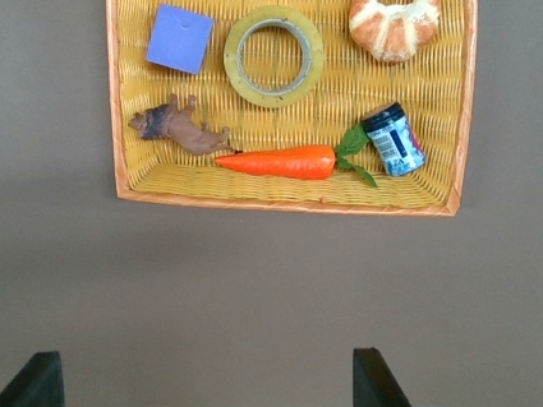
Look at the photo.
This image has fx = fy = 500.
Determine whether the purple cube is narrower than 2.9 centimeters.
(A) Yes (B) No
(B) No
In this image, is the tape narrower than 5.1 centimeters?
(A) No (B) Yes
(A) No
I'd like the distance from the camera to the brown toy animal.
(A) 25.9 centimeters (B) 55.6 centimeters
(B) 55.6 centimeters
